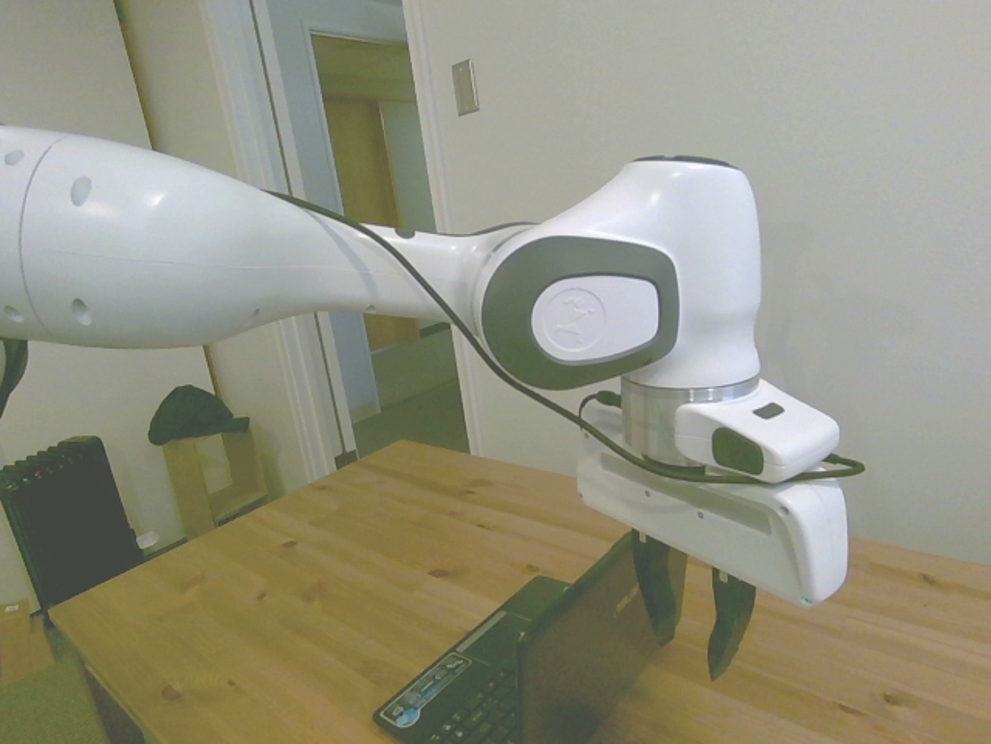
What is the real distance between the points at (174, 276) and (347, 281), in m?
0.130
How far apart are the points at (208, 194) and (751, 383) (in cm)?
31.8
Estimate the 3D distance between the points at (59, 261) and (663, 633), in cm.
45.1
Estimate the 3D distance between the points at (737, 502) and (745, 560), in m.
0.035
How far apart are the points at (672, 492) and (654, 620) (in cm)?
11.9
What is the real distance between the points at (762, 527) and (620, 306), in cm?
15.7
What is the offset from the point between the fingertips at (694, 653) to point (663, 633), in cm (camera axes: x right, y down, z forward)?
-1.8, -0.7, 1.7
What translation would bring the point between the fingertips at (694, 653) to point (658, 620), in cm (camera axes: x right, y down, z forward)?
-2.3, -1.9, 1.2
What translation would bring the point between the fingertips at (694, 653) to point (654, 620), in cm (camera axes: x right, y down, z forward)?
-2.7, -1.9, 1.2
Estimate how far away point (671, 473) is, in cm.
38.4
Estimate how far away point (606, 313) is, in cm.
31.9
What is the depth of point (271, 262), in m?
0.350
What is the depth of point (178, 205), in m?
0.294
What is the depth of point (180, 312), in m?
0.305
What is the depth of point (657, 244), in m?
0.331
